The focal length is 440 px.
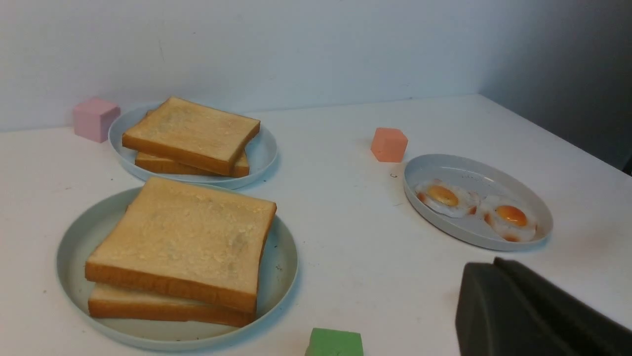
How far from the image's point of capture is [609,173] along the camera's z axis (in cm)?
75.4

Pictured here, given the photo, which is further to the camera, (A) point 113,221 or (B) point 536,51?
(B) point 536,51

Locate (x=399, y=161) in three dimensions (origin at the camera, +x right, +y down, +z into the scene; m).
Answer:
(0.113, -0.031, 0.623)

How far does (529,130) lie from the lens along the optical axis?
0.852 m

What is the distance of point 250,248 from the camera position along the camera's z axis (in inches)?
13.75

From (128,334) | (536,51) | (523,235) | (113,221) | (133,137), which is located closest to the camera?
(128,334)

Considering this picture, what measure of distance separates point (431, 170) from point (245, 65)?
0.960ft

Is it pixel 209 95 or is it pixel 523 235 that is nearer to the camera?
pixel 523 235

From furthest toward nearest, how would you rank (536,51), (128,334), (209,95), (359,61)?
(536,51) > (359,61) > (209,95) > (128,334)

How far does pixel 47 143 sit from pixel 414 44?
0.570 metres

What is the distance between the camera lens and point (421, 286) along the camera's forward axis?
1.377 feet

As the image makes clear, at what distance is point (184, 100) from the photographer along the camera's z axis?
561mm

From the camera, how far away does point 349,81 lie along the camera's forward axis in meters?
0.734

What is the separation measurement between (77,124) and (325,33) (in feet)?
1.159

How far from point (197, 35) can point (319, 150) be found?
0.691ft

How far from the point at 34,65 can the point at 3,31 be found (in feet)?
0.142

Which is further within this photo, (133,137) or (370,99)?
(370,99)

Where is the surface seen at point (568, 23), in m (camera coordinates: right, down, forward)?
(0.546, -0.351, 0.981)

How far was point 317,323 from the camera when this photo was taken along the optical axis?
1.168ft

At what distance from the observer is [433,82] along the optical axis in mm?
853

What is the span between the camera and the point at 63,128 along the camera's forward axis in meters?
0.516

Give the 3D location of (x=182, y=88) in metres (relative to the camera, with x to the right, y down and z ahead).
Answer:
(-0.178, -0.124, 0.582)

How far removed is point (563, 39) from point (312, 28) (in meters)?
0.681
